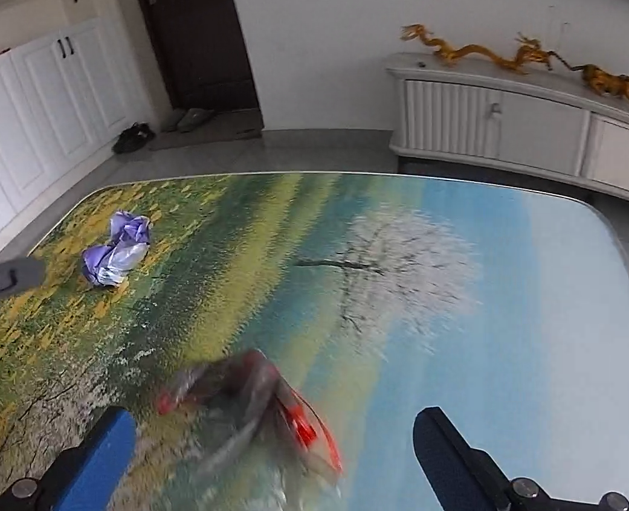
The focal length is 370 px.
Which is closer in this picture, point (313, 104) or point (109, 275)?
point (109, 275)

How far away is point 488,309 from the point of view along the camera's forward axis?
20.3 centimetres

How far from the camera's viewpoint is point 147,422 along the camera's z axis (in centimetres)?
16.9

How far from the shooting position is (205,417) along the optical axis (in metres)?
0.17

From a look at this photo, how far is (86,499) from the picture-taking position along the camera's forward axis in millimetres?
62

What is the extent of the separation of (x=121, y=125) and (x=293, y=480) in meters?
2.51

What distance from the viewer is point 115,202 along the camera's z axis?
1.274 ft

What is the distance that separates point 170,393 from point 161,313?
67 mm

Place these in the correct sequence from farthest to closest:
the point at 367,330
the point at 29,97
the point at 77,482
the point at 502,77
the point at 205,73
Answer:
the point at 205,73 → the point at 29,97 → the point at 502,77 → the point at 367,330 → the point at 77,482

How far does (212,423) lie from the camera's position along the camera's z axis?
0.548 feet

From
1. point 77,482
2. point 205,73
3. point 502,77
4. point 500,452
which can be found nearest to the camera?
point 77,482

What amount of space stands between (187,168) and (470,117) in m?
1.24

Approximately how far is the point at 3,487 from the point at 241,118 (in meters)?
2.15

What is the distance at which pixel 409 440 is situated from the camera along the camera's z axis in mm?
150

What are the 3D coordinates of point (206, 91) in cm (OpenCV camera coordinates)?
(-65.9, -108.6, 218.1)

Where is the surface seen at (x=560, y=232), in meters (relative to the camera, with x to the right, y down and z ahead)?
(0.197, -0.026, 0.250)

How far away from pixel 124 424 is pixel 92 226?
0.34m

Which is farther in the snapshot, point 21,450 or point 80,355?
point 80,355

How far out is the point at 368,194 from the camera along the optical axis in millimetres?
312

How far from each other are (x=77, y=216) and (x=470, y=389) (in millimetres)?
445

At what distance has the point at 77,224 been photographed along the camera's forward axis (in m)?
0.37

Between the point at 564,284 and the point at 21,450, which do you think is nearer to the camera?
the point at 21,450

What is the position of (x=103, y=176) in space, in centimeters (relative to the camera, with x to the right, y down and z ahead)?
(-120.0, -50.3, 188.5)
